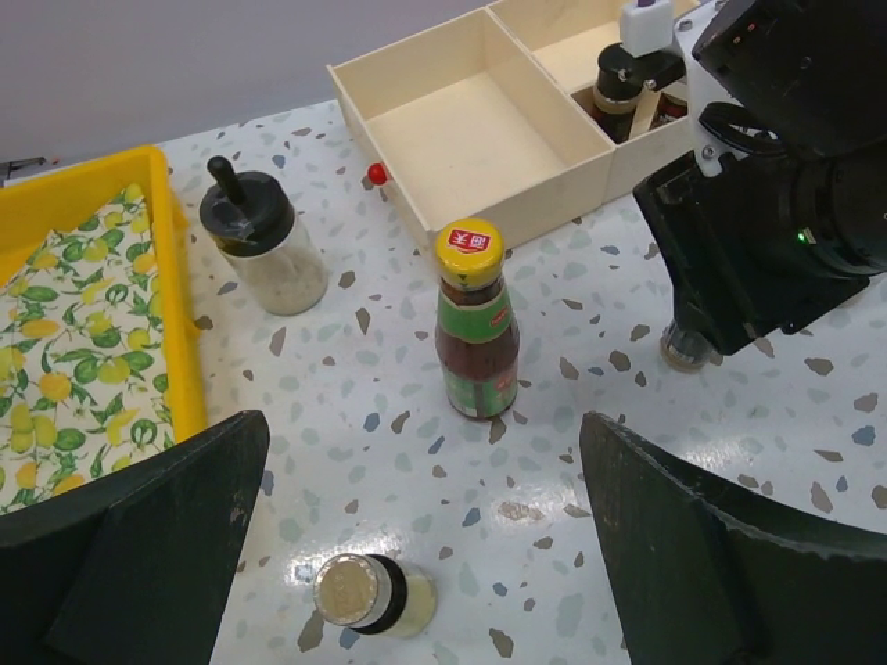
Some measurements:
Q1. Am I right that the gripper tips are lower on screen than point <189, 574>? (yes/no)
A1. No.

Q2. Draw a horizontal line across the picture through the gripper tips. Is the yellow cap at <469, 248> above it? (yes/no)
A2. Yes.

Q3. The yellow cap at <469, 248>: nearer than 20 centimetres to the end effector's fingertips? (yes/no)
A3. Yes.

